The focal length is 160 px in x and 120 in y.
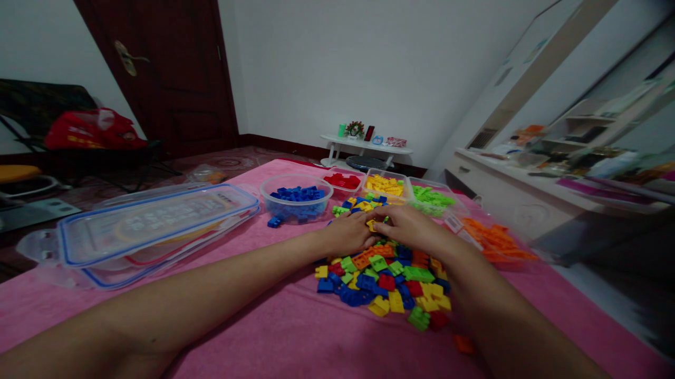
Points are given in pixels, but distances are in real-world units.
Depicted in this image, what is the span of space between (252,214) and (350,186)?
0.276 m

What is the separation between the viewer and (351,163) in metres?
1.201

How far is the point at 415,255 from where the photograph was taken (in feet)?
0.874

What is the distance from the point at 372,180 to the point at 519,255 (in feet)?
1.367

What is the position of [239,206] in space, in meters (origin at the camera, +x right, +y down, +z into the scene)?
(-0.195, 0.049, 0.335)

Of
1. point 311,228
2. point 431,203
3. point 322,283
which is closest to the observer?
point 322,283

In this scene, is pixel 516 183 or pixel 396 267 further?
pixel 516 183

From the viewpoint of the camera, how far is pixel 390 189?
54.2 centimetres

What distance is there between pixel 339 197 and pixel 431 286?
0.303m

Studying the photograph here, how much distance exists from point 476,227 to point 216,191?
0.591 m

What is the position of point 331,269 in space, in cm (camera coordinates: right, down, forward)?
(-0.3, 16.4, 24.6)

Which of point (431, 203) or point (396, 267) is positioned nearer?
point (396, 267)

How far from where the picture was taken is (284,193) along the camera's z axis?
1.317 feet

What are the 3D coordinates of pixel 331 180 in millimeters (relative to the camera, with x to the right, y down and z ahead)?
(-8, -31, 485)

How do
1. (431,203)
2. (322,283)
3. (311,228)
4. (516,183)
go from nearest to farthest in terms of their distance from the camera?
(322,283), (311,228), (431,203), (516,183)

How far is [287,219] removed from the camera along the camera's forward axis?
34.3 centimetres

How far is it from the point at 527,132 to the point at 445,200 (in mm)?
1139

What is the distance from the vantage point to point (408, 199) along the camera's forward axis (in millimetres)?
463

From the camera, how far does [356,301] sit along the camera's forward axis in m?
0.209

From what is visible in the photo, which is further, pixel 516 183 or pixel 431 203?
pixel 516 183

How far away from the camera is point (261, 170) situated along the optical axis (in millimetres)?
582

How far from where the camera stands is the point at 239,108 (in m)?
2.115

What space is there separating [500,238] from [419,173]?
1.739 meters
